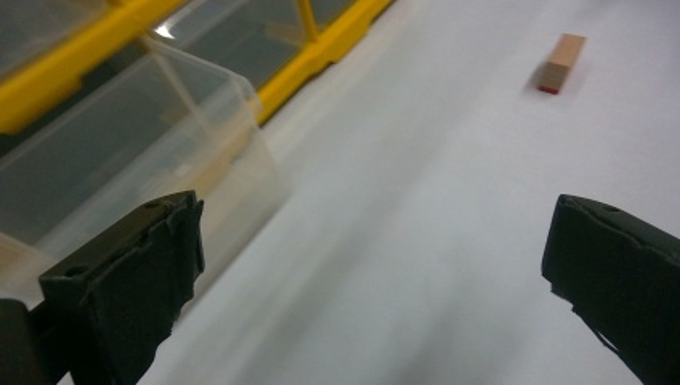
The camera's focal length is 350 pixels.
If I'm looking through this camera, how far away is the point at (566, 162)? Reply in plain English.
About 0.215 metres.
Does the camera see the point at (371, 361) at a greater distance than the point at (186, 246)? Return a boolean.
true
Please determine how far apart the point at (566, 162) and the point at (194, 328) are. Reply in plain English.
Approximately 0.243 metres.
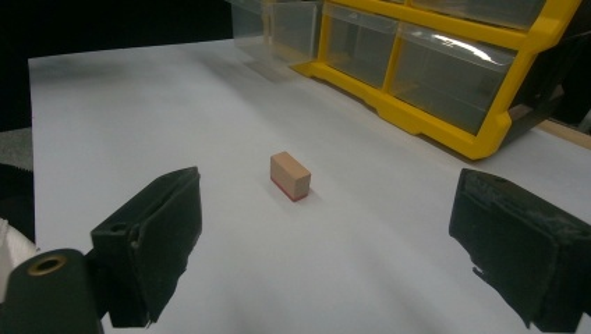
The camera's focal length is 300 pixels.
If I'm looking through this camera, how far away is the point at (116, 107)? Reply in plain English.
About 0.343 metres.
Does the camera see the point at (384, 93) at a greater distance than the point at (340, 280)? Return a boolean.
true
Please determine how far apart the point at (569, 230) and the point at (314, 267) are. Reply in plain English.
Approximately 0.147 metres.
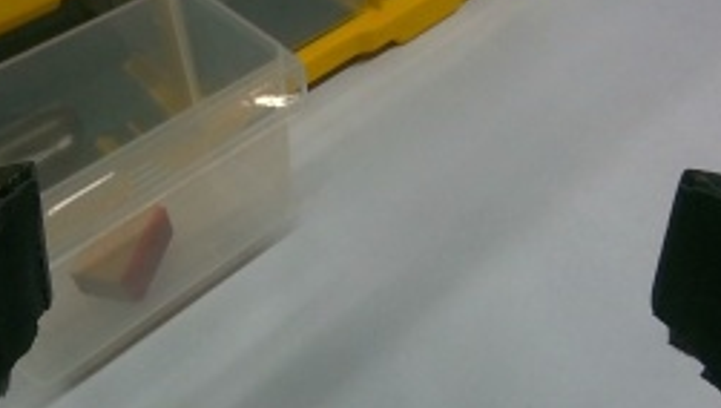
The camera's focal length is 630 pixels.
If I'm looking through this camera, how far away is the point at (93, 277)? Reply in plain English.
About 0.188 metres.
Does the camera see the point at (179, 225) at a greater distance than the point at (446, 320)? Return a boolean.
false
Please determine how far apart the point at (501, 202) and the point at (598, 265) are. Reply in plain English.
Approximately 0.047 metres.
